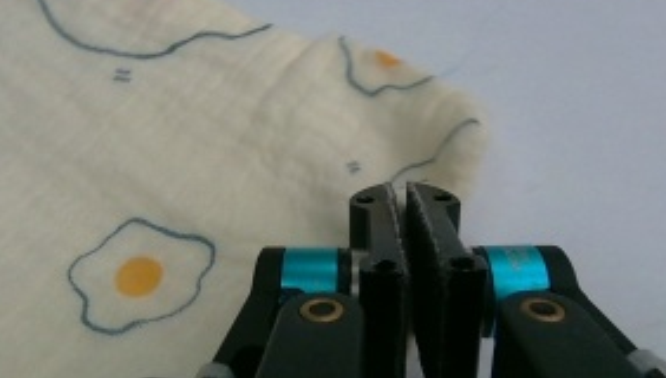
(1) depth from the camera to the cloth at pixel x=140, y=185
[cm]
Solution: Depth: 12.6 centimeters.
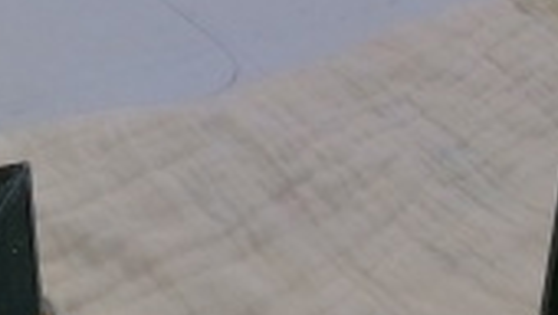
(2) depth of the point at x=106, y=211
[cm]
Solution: Depth: 20.2 centimeters.
